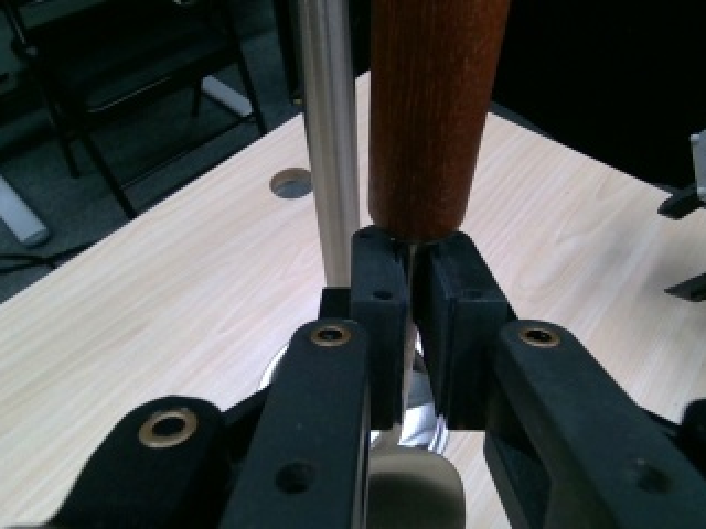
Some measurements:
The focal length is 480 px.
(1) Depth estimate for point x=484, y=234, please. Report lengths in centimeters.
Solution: approximately 47 cm
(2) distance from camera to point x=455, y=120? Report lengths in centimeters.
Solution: approximately 8 cm
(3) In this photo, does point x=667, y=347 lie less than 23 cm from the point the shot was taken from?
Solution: no
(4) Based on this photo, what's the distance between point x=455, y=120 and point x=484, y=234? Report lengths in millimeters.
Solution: approximately 403 mm
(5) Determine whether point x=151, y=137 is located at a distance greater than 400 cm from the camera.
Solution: no
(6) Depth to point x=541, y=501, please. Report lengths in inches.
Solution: approximately 3 in
